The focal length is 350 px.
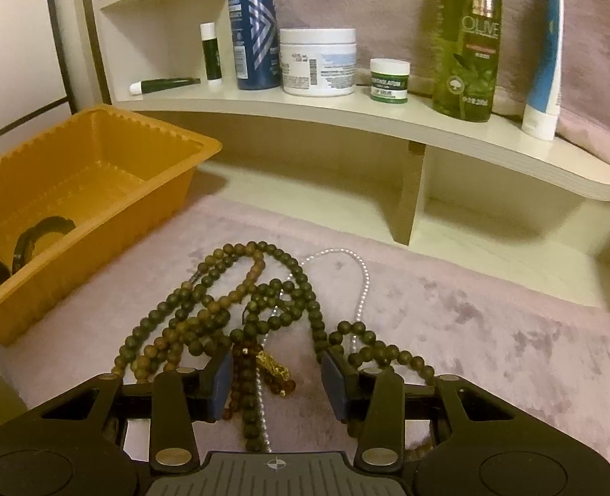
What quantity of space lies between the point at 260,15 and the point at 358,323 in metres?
0.26

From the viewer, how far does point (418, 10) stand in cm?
22.6

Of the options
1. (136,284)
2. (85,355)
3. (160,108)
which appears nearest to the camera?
(85,355)

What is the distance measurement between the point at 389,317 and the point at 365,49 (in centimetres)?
22.1

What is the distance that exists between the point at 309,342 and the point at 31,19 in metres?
0.60

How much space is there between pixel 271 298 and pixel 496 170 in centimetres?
23.1

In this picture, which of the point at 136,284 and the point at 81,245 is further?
the point at 136,284

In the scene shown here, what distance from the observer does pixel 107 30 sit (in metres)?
0.29

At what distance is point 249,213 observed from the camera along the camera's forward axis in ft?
0.98

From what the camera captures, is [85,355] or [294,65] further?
[294,65]

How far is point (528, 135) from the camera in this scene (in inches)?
8.31

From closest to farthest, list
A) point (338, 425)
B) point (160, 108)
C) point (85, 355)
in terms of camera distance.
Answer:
1. point (338, 425)
2. point (85, 355)
3. point (160, 108)

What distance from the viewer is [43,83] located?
1.307ft

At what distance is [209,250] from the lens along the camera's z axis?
0.26 metres

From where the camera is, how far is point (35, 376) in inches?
6.33

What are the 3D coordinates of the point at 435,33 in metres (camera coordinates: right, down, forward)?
(0.109, -0.172, 0.230)

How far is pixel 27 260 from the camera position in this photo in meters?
0.21

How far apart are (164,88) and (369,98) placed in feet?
0.78

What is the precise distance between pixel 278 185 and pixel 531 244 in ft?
0.83

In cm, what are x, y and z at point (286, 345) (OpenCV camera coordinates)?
(-1.0, 5.4, 18.9)

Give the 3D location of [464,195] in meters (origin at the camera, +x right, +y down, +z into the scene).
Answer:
(0.153, -0.051, 0.309)

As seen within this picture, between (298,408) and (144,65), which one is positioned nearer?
(298,408)

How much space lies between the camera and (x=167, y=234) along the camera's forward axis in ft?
0.91
